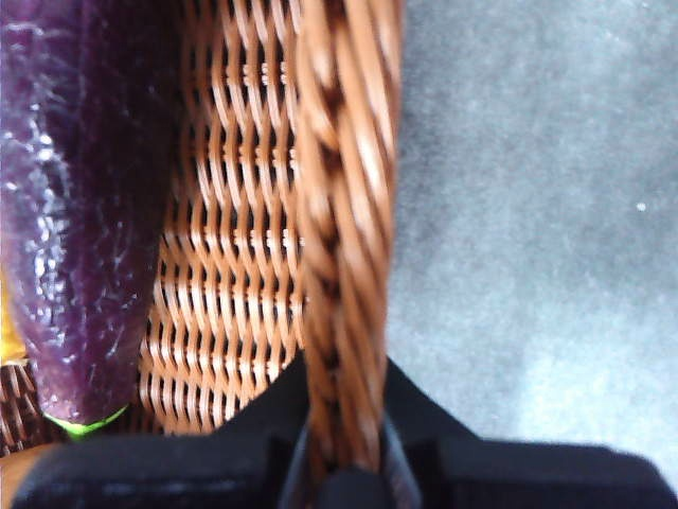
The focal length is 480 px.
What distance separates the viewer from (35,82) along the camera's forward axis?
0.095 m

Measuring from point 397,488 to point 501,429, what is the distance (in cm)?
8.2

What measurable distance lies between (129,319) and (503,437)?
114 mm

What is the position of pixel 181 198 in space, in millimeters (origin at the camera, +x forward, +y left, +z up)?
(146, 50, 17)

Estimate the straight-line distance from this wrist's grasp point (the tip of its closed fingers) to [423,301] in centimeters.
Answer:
3.2

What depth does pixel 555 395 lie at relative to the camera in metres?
0.136

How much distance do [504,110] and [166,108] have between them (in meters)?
0.084

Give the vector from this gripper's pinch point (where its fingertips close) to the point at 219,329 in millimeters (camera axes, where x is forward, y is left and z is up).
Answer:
(30, 42, 5)

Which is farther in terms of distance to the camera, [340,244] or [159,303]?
[159,303]

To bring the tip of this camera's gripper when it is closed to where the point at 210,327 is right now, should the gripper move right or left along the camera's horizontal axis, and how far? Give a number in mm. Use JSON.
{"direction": "left", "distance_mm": 45}

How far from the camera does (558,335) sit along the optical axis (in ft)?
0.428

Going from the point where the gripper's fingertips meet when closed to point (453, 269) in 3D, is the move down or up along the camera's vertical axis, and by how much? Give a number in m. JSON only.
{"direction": "up", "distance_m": 0.025}

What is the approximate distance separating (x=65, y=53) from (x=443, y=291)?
106mm

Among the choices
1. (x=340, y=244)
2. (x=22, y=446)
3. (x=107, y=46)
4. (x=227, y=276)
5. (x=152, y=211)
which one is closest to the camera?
(x=340, y=244)

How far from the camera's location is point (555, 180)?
119 mm

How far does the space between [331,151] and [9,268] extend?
0.295ft

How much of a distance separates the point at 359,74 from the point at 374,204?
19 millimetres

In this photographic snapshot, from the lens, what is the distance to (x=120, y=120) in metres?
0.106

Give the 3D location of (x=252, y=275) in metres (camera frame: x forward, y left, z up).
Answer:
(0.145, 0.029, -0.007)

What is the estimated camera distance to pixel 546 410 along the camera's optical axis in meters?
0.138

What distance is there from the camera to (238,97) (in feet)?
0.432

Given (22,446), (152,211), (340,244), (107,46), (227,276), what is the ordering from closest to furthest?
1. (340,244)
2. (107,46)
3. (152,211)
4. (227,276)
5. (22,446)

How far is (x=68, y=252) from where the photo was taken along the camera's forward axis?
11.1 centimetres

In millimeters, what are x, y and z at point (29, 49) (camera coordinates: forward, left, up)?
(93, 62, 40)

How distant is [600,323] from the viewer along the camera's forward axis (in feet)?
0.413

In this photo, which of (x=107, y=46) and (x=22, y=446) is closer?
(x=107, y=46)

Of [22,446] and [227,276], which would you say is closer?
[227,276]
